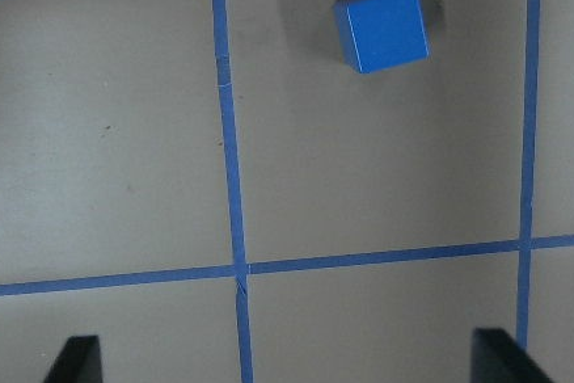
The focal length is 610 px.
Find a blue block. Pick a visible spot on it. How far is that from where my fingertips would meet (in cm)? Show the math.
Where the fingertips would meet: at (282, 345), depth ≈ 16.0 cm
Blue block: at (379, 24), depth ≈ 41.0 cm
Ahead = object depth − fingertip depth = 41.0 − 16.0 = 25.0 cm
Right of the fingertips ≈ 8.4 cm
Down from the fingertips ≈ -12.6 cm
Straight-line distance = √(ahead² + right² + down²) = √(25.0² + 8.4² + (-12.6)²) = 29.2 cm
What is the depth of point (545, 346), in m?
0.53
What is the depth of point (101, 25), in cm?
45.5
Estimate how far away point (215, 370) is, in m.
0.53
